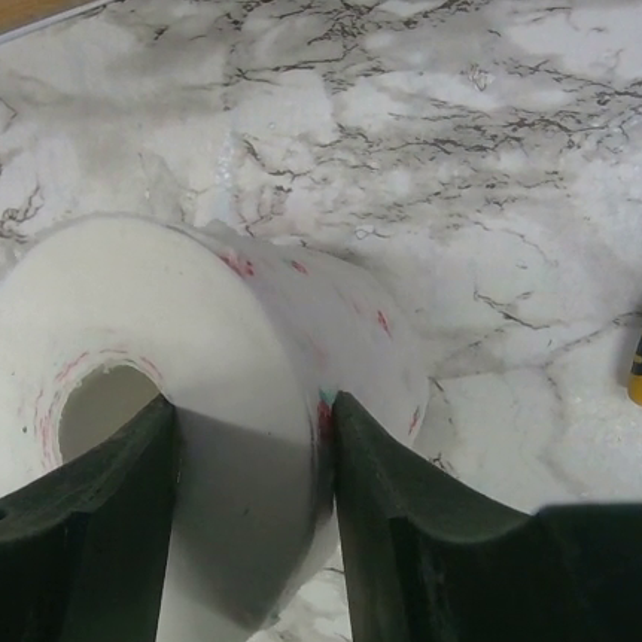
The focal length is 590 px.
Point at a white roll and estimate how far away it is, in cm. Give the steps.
Location: (125, 309)
Edges: (30, 252), (335, 541)
Size in pixels = √((335 - 30)² + (541 - 252)²) = 420 px
Real size ≈ 10.3 cm
Depth = focal length × real size / size in pixels = 590 × 10.3 / 420 = 14.5 cm
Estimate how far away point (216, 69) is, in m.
0.240
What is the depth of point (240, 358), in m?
0.125
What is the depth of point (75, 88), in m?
0.262
